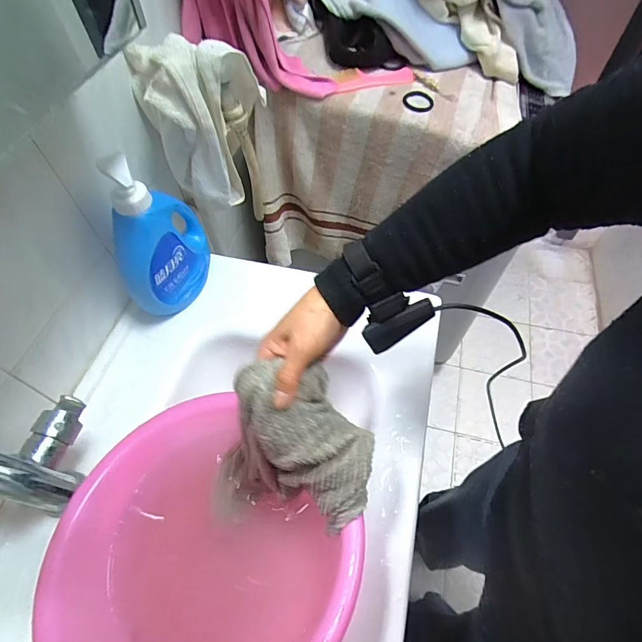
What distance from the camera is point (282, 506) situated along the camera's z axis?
0.494 m

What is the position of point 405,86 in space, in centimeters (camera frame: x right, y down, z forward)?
(15.6, -43.1, 72.3)

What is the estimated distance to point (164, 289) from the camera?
1.835 ft

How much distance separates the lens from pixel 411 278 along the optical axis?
36.2 centimetres

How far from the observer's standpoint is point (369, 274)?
0.360 meters

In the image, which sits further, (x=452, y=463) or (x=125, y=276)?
(x=452, y=463)

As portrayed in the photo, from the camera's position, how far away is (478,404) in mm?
1363

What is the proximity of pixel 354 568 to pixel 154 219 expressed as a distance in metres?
0.452

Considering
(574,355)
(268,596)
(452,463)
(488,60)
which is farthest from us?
(574,355)

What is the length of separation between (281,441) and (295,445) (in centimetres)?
1.4

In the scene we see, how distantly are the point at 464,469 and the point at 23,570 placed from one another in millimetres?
1148

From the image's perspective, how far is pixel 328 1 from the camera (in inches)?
29.10

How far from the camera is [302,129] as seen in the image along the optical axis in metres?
0.730

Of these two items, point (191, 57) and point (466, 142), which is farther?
point (466, 142)

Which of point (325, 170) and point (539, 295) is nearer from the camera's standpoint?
point (325, 170)

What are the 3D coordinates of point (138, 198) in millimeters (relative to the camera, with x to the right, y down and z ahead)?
(-217, -146, 467)

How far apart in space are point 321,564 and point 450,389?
1061mm

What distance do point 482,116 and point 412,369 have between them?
50.2cm

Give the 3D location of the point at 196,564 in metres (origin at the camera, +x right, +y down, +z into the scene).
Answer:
(-0.148, 0.291, 0.468)

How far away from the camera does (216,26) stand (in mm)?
628

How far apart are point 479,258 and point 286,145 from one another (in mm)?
544

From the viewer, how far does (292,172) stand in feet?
2.648

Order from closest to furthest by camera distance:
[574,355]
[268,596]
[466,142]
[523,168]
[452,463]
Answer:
[523,168] < [268,596] < [466,142] < [452,463] < [574,355]
